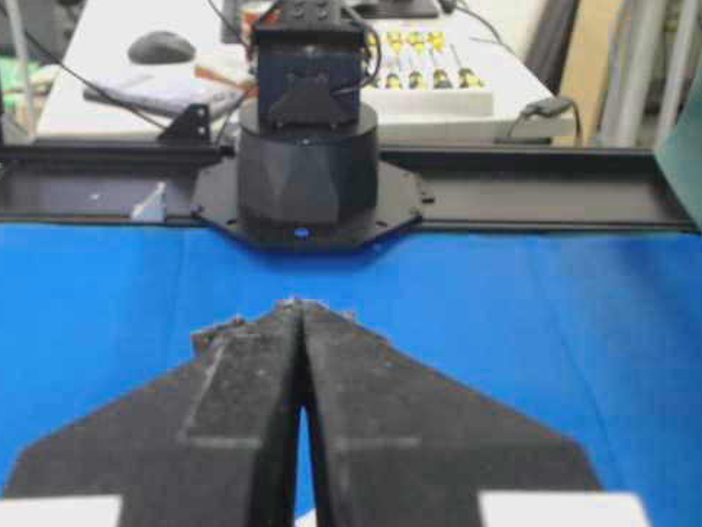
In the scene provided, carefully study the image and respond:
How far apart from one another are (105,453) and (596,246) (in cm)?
76.5

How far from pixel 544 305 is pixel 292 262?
7.86 inches

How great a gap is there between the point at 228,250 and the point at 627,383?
1.067ft

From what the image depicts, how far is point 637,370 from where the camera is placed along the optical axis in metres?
0.657

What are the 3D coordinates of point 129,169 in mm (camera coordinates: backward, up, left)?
(-897, 91, 212)

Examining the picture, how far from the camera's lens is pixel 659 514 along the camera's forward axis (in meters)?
0.079

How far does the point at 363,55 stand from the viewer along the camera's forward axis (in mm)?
742

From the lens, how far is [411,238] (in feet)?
2.646

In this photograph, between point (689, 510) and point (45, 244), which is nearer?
point (689, 510)

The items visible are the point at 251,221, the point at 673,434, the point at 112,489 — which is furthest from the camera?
the point at 251,221

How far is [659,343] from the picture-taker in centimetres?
68.9

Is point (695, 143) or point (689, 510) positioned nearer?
point (689, 510)

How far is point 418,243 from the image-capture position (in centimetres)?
79.9

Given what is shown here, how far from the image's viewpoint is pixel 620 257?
0.800 m

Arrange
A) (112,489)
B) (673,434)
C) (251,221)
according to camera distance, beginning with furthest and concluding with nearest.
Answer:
(251,221)
(673,434)
(112,489)

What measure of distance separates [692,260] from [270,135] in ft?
1.205

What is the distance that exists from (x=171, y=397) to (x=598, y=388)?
1.853 ft

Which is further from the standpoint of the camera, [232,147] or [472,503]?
[232,147]

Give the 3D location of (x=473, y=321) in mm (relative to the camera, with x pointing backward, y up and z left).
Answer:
(-698, -43, -90)

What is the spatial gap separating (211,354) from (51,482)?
0.151 ft

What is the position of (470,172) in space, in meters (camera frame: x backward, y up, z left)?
(-0.936, 0.090, -0.117)

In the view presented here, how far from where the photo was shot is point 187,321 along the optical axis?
0.673 metres

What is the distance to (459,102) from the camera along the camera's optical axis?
1.190 metres
